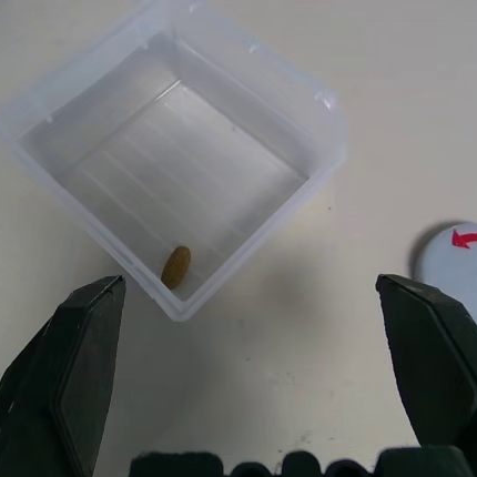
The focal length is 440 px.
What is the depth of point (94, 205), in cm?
20.2
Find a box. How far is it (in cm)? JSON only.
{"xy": [178, 135], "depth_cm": 21.6}
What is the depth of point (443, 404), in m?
0.088
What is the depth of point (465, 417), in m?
0.080
